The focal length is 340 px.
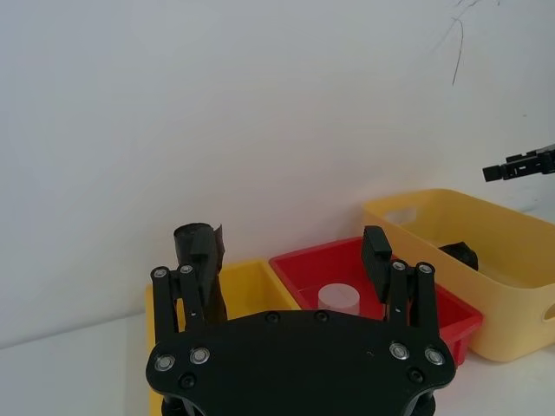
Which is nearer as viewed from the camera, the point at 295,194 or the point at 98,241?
the point at 98,241

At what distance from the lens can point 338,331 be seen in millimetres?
111

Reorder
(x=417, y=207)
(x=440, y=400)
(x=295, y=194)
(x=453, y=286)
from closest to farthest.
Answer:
1. (x=440, y=400)
2. (x=453, y=286)
3. (x=295, y=194)
4. (x=417, y=207)

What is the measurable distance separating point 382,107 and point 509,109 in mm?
313

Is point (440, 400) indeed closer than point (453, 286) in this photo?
Yes

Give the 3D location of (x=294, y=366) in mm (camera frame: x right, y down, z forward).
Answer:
(5, 47, 101)

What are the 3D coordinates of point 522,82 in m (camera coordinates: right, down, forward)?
(0.481, -0.246, 0.660)

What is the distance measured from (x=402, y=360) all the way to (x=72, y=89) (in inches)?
17.46

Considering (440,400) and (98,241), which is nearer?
(440,400)

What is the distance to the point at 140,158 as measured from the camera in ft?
1.48

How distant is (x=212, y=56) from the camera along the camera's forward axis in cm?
43.6

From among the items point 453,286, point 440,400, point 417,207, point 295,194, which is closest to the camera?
point 440,400

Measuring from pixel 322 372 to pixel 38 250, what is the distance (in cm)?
47.2

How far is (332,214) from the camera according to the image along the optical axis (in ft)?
2.01

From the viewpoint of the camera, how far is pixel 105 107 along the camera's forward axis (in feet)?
1.36

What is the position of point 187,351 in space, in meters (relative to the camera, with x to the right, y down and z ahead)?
(-0.028, 0.045, 0.106)

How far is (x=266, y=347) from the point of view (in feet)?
0.35

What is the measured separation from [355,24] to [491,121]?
1.234 feet

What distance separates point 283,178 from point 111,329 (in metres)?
0.34

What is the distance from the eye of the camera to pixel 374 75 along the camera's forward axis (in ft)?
1.75

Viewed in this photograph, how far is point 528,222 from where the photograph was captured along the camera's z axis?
523mm

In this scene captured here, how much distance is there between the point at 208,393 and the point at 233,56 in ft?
1.42

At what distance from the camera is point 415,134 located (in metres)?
0.62
